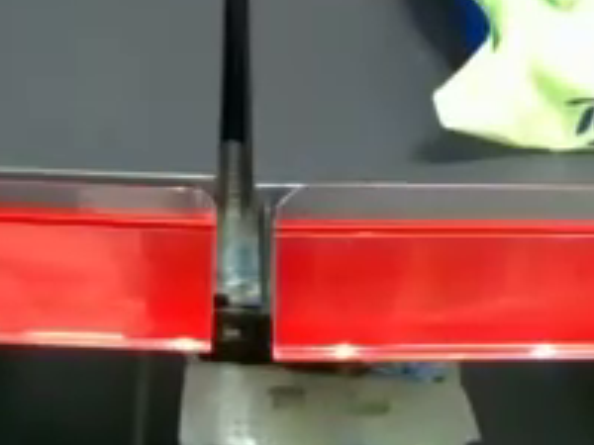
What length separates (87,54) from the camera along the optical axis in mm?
292

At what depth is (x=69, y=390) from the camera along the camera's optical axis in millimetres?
687

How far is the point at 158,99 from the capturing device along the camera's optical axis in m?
0.28

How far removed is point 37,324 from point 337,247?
0.269ft

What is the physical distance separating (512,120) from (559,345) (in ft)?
0.21

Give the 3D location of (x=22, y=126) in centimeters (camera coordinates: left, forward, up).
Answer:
(7.6, 26.8, 2.6)

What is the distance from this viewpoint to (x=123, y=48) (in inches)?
11.57

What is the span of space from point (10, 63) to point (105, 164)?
0.05 m

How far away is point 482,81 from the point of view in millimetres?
255

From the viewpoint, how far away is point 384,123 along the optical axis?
0.926 feet

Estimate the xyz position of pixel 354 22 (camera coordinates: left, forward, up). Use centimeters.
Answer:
(-1.8, 31.3, 6.2)

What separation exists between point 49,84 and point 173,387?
444 mm

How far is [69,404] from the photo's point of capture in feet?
2.23

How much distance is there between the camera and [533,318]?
0.27 meters

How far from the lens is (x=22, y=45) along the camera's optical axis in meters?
0.29

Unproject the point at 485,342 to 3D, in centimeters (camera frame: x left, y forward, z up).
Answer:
(-5.1, 27.2, -3.3)
